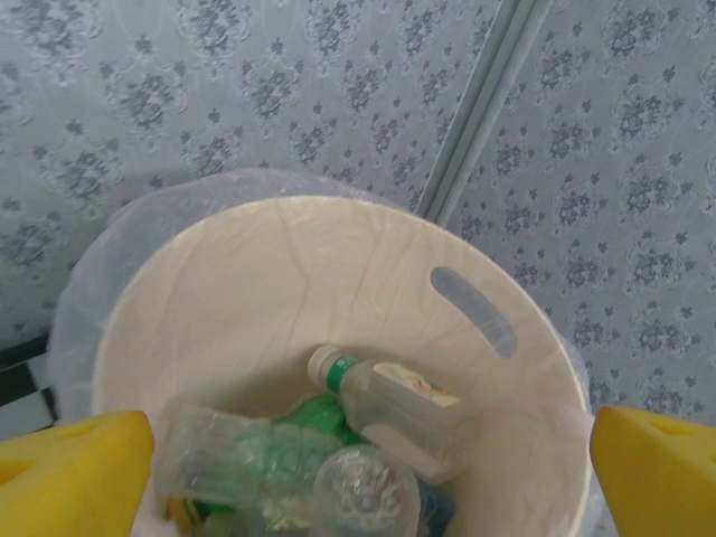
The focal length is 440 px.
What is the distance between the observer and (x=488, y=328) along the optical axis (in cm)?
32.1

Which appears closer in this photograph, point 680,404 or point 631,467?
point 631,467

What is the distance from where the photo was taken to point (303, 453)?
319 millimetres

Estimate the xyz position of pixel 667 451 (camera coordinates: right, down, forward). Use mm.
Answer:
(50, 30, 71)

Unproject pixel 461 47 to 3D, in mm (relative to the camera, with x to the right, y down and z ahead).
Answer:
(122, -276, 542)

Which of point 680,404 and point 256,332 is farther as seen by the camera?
point 680,404

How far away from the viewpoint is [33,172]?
13.98 inches

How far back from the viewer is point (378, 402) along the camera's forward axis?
1.184 ft

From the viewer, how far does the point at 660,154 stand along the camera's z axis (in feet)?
1.542

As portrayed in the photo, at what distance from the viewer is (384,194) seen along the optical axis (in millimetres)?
659

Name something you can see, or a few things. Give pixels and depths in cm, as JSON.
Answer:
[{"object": "white cap", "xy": [320, 360], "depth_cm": 40.8}, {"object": "bin", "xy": [281, 257], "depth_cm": 33.6}]

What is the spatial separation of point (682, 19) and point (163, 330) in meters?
0.541

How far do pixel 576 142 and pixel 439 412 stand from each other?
39.5 centimetres

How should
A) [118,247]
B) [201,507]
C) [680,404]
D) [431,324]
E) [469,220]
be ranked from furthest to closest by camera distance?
[469,220] > [680,404] > [431,324] > [201,507] > [118,247]

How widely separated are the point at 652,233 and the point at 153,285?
1.699 ft

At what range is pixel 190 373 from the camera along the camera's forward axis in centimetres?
30.8

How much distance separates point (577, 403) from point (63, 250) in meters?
0.454

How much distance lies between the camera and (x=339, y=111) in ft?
1.641
